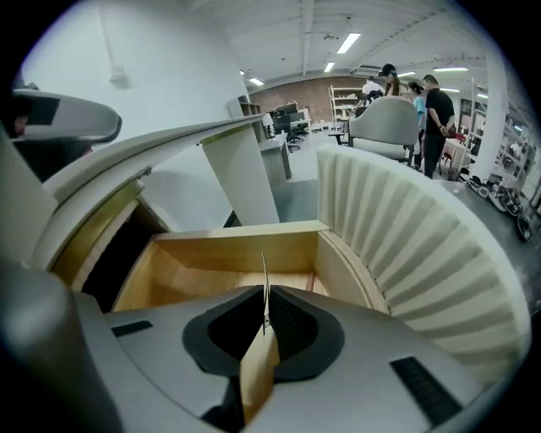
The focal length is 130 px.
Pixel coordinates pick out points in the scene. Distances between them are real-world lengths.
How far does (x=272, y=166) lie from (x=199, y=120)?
880 millimetres

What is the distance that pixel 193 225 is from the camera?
0.731 meters

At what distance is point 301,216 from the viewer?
3.602 feet

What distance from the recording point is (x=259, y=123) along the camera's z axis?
159.5 cm

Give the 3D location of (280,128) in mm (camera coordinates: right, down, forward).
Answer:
(303, -2426, 2923)

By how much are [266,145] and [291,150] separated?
2.373 meters

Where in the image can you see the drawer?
[241,241]

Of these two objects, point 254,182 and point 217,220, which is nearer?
point 254,182

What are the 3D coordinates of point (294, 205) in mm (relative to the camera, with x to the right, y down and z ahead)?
(254, -161, 1233)

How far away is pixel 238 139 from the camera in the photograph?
0.483 m

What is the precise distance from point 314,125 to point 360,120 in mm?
5257

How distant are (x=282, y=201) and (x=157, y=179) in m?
1.072

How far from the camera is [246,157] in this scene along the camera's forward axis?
1.849 feet

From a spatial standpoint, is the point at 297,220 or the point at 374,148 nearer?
the point at 374,148

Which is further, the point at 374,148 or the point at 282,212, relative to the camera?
the point at 282,212

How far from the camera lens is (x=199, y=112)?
759mm

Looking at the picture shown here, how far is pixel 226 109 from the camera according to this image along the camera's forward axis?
1.076 meters

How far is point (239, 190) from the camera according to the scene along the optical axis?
2.181 ft
